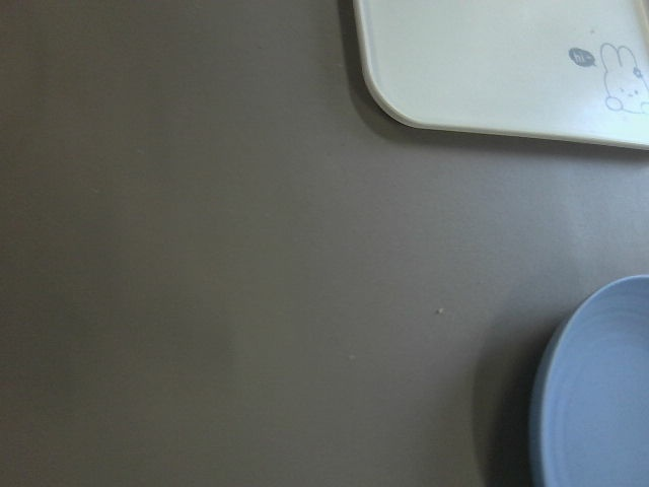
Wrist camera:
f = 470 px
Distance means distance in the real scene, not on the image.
How far from the spot at 287,209 is the spot at 142,194? 7.4 cm
How much farther from the camera is the spot at 447,46 than the spot at 142,194? 9.2 cm
Looking at this photo, what's the depth of the spot at 640,118? 38.2 cm
what is distance of the spot at 287,209 to the camera 25.8 cm
How far away does the spot at 494,280 sit from the point where this was shot? 29.6 cm
how far away is the spot at 92,186 from the camera in this shot 22.6 cm
